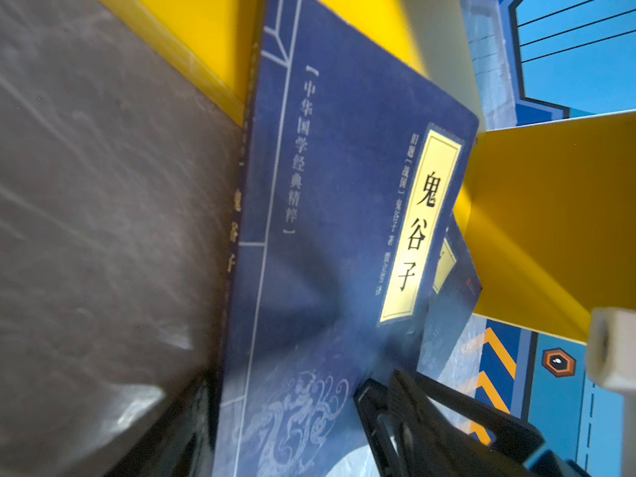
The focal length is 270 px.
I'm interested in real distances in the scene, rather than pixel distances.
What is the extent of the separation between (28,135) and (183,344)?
2.63 inches

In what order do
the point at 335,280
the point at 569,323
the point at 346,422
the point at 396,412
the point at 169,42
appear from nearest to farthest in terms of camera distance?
1. the point at 169,42
2. the point at 396,412
3. the point at 335,280
4. the point at 346,422
5. the point at 569,323

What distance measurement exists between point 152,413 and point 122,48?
0.101 metres

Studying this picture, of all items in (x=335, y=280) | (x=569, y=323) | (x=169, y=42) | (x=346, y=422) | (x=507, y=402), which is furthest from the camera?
(x=507, y=402)

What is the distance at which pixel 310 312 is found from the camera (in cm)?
10.6

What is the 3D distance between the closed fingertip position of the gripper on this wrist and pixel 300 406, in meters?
0.028

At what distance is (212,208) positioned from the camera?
91 millimetres

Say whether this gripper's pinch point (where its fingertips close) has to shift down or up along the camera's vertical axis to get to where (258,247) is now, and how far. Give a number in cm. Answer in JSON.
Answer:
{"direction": "up", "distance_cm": 4.7}

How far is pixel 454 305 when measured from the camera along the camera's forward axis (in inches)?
9.45

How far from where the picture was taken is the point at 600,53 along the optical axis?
422mm

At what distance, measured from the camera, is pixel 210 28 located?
2.93 inches

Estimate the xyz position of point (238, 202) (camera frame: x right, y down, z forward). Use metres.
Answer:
(-0.025, -0.010, 0.080)

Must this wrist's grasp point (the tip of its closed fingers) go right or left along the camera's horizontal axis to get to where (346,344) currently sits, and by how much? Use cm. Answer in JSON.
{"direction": "right", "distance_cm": 1.9}

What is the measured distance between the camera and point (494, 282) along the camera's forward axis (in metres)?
0.273

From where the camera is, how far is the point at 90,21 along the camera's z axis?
62 mm

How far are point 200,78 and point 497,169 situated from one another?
0.325 metres

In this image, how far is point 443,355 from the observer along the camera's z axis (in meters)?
0.251

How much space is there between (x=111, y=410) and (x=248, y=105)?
0.301 feet

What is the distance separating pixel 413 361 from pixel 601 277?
0.180 m

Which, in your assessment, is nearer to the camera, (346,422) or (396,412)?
(396,412)

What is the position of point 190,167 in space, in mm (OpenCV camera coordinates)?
(-41, -22, 84)

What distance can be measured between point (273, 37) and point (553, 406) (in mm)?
689

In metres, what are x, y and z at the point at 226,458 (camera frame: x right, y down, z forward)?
(-0.033, 0.073, 0.094)

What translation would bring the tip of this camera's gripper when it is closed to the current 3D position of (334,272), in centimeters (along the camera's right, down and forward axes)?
(1.3, -3.7, 1.5)

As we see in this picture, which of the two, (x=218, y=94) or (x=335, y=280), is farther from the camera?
(x=335, y=280)

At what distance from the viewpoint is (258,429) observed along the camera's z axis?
102 millimetres

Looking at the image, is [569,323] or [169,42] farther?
[569,323]
